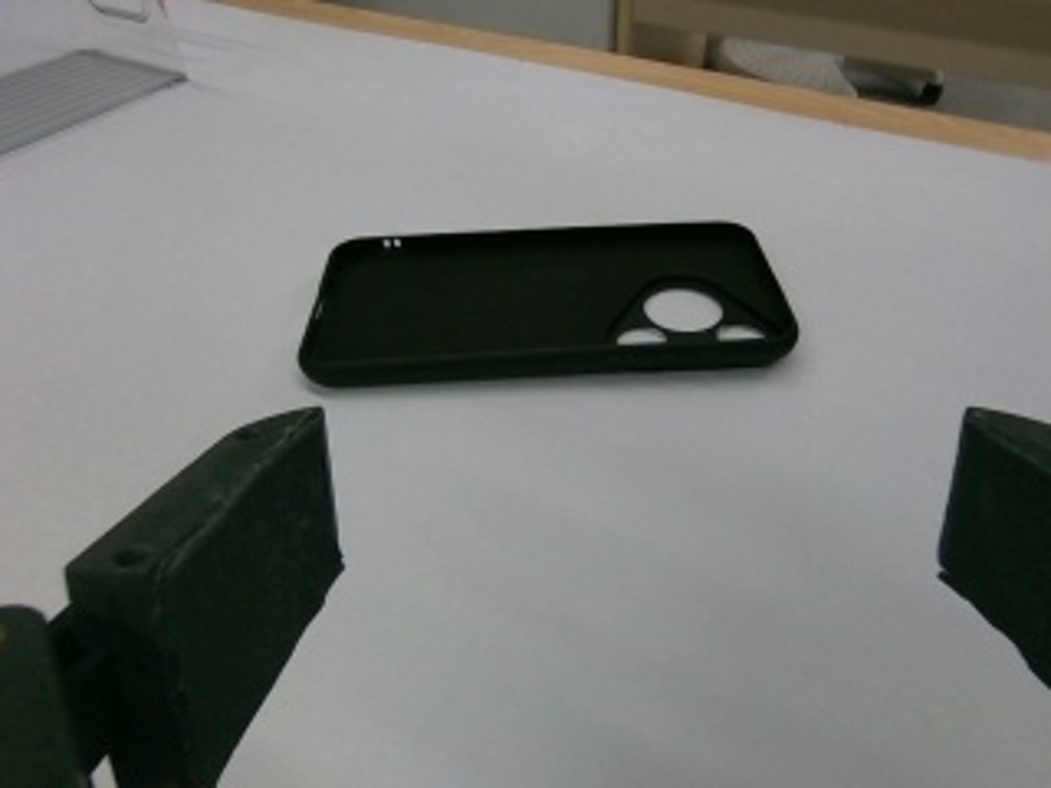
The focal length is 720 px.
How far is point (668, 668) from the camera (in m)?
0.166
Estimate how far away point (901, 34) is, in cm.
126.4
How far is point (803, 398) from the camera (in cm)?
23.1
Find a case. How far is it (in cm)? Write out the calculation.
Location: (536, 303)
Edge pixels: (314, 314), (780, 292)
Apparent size = √((780 − 314)² + (314 − 292)²) = 467 px
Real size ≈ 17.1 cm
Depth = focal length × real size / apparent size = 720 × 17.1 / 467 = 26.4 cm
